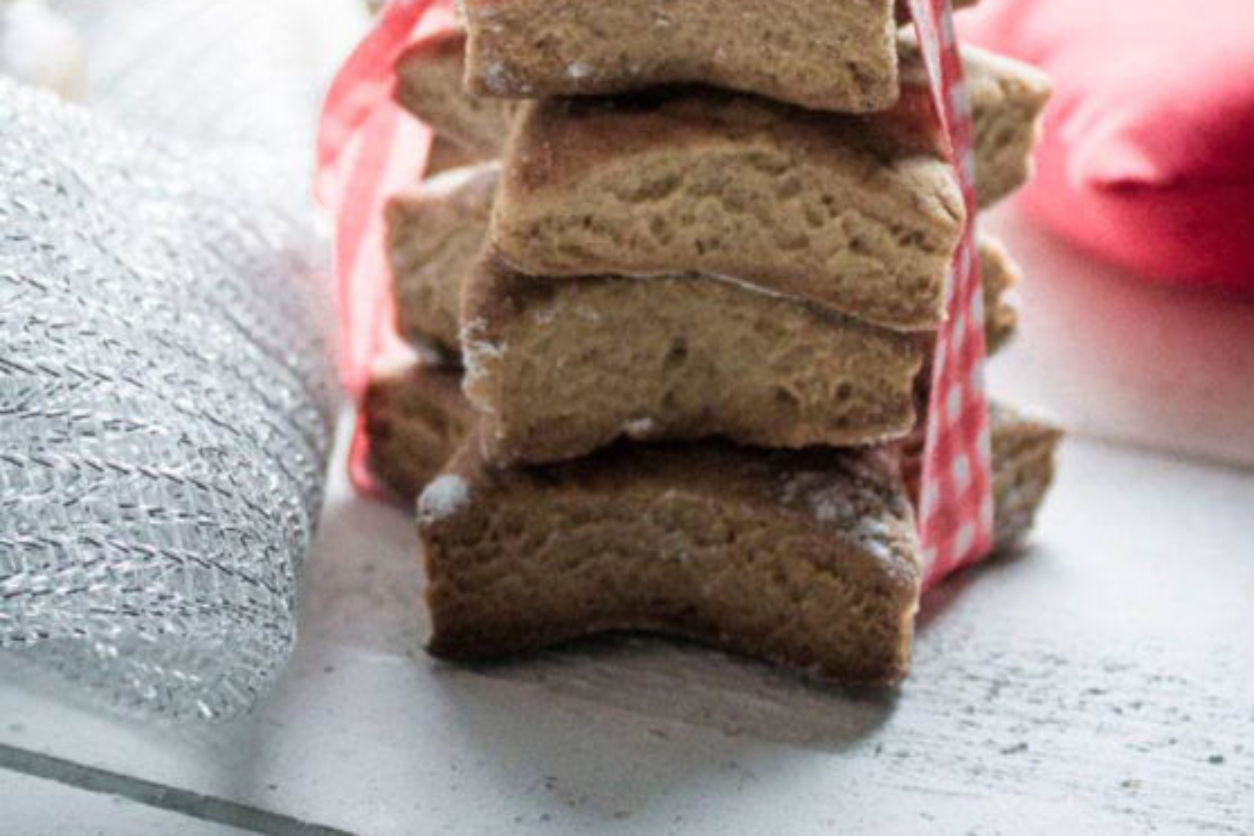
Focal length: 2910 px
distance from the baked cookie near (448, 423) to the surface at (1086, 183) is roughly 95 mm
The range from the camera to the baked cookie near (448, 423) is 328 mm.
The depth of the cookie stack tied with ribbon near (686, 246) is 292 mm.
Between the red pillow near (1174, 117) and the top cookie near (720, 3), the more distant from the lens is the red pillow.
The distance of the top cookie near (720, 3) from the bottom cookie near (677, 533) is about 58 mm.
The extra depth of the surface at (1086, 183) over the bottom cookie near (677, 533) is 67 mm.
The camera is separated from the surface at (998, 158) by 318 mm.
